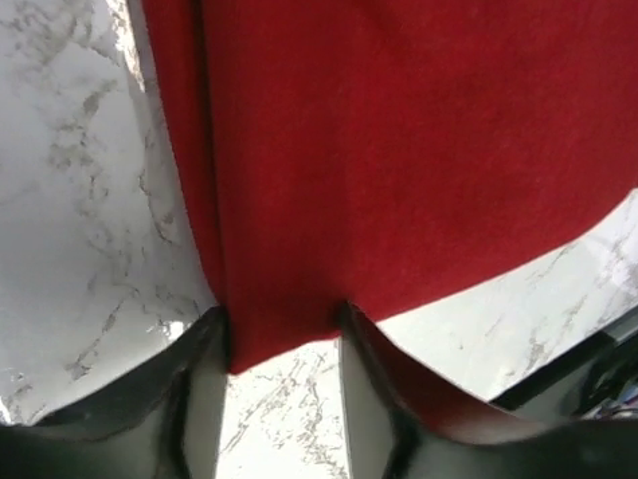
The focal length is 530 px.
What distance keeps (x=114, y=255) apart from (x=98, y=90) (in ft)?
0.129

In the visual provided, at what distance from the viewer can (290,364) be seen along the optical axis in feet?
0.612

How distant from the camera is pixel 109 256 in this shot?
12.1 centimetres

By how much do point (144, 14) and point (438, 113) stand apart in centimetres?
8.2

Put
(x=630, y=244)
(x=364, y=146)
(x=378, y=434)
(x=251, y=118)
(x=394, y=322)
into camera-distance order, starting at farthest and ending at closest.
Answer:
(x=630, y=244), (x=394, y=322), (x=364, y=146), (x=251, y=118), (x=378, y=434)

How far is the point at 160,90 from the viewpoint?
4.21 inches

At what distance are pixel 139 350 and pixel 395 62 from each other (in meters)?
0.100

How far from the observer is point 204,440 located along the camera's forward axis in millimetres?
104

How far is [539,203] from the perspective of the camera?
0.641 feet

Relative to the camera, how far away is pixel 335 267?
14.8 cm

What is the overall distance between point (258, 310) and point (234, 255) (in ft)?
0.064

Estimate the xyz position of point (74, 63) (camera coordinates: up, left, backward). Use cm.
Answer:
(3.3, 4.5, -9.5)

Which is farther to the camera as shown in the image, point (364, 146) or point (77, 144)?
point (364, 146)

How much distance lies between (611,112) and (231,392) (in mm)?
169

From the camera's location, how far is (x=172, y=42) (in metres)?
0.100

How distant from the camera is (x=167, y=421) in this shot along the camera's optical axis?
0.074 metres

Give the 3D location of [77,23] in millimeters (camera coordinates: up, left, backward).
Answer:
(39, 43, -92)

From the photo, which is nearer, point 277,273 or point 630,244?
point 277,273

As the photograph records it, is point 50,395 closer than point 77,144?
No

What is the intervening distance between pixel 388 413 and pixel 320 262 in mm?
70

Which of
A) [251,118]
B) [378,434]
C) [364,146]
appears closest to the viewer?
[378,434]

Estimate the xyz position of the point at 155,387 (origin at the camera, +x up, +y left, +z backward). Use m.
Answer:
(-0.025, 0.028, -0.087)

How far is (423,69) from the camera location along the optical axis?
135 mm
